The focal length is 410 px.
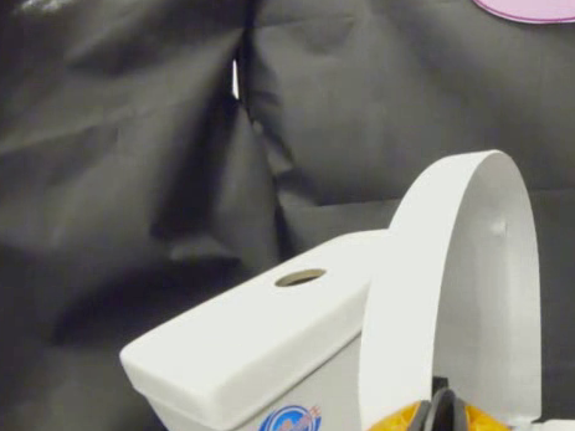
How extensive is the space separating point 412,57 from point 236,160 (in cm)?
33.1

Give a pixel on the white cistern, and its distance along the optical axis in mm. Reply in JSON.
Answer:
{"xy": [242, 349], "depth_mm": 216}

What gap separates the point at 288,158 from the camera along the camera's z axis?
69.2 centimetres

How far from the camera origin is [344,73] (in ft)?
2.10

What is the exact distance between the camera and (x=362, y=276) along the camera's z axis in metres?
0.30

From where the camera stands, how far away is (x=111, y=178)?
440 mm

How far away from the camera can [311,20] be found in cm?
64.7

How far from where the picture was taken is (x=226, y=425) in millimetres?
189

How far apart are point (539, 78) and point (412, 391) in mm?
602

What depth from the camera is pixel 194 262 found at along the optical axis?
516mm

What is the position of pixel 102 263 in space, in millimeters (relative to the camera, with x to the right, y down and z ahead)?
(-209, 51, 411)

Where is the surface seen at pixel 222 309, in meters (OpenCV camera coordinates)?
(-0.050, 0.075, 0.289)

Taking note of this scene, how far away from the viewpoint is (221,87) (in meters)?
0.60

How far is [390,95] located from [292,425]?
0.56 metres

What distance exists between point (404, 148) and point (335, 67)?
19.9 cm

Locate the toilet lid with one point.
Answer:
(458, 286)

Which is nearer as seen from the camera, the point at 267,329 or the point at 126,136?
the point at 267,329

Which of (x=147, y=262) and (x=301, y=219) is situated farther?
(x=301, y=219)

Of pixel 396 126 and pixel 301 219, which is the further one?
pixel 301 219
